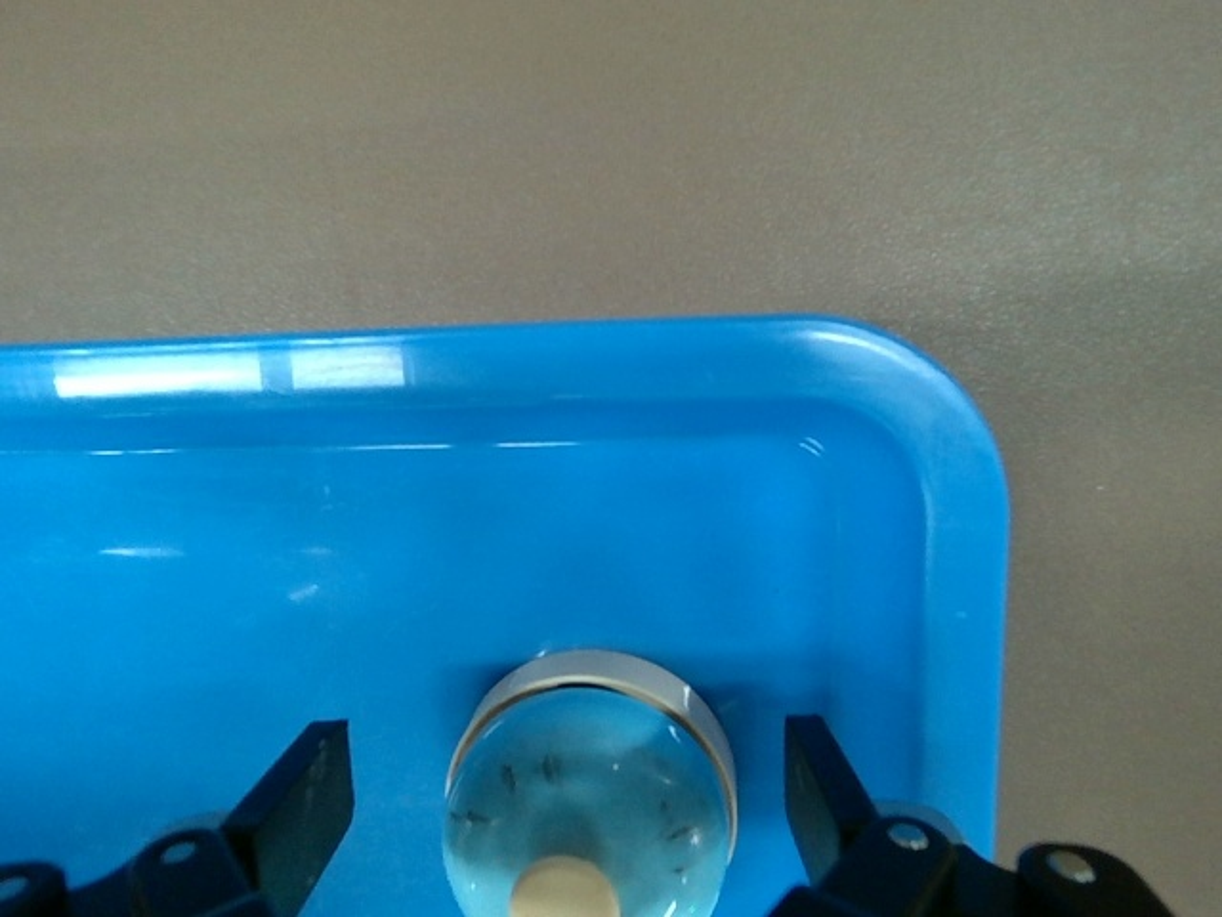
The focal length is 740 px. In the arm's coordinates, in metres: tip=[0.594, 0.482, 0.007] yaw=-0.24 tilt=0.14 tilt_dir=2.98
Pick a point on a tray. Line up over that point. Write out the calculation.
Tray: pixel (264, 535)
Where the gripper would land: (566, 730)
Error right in the image ≈ -0.071 m
Error up in the image ≈ 0.041 m
Image right, in the arm's axes = (cos(yaw), sin(yaw)) = (cos(-0.24), sin(-0.24)) = (0.971, -0.238)
Image up, in the arm's axes = (-sin(yaw), cos(yaw)) = (0.238, 0.971)
Move = error right × image right + error up × image up = -0.071 × (0.971, -0.238) + 0.041 × (0.238, 0.971) = (-0.059, 0.057) m
Target = tip + move = (0.594, 0.482) + (-0.059, 0.057) = (0.535, 0.539) m
Length of the move = √((-0.059)² + 0.057²) = 0.082 m
Lined up to begin with (within 0.02 m)? 0.082 ≥ 0.02, so no
